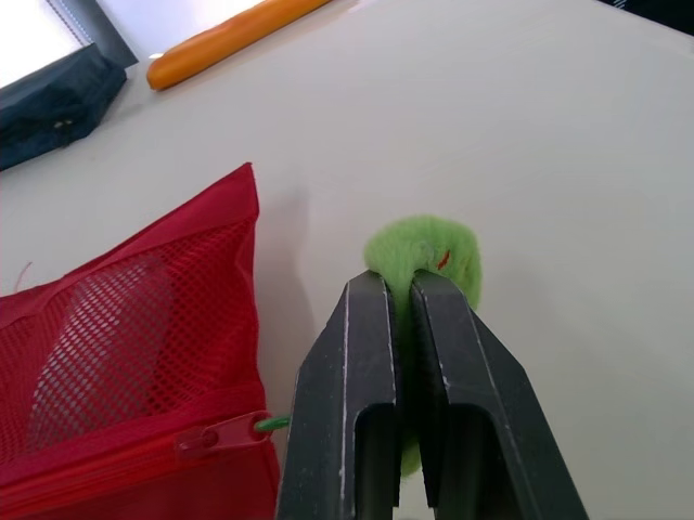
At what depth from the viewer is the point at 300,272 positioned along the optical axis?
0.197m

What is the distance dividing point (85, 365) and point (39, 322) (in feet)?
0.190

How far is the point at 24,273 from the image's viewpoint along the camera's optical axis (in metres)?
0.295

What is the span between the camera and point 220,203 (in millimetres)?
212

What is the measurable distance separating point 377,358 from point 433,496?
25 mm

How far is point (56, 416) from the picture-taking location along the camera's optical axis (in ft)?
0.500

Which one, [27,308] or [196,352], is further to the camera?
[27,308]

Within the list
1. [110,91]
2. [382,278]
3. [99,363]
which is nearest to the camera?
[382,278]

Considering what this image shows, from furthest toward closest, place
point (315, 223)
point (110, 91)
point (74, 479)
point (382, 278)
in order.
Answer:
point (110, 91), point (315, 223), point (74, 479), point (382, 278)

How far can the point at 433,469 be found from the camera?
65 millimetres

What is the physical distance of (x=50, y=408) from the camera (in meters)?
0.157

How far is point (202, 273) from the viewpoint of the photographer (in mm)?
186

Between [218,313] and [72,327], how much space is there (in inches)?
2.74

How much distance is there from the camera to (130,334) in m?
0.170

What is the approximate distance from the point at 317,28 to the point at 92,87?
290 millimetres

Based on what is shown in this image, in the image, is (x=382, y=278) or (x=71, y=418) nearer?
(x=382, y=278)

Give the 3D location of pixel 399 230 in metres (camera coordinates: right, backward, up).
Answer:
(0.011, -0.093, 0.007)

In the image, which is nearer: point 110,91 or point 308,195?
point 308,195

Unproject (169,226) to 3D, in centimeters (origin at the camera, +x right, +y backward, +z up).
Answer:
(-8.9, -21.0, 1.7)

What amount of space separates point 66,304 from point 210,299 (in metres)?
0.077

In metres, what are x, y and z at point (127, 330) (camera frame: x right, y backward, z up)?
(-0.090, -0.172, -0.029)

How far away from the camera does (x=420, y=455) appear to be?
69 millimetres

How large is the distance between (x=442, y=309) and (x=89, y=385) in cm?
14.9
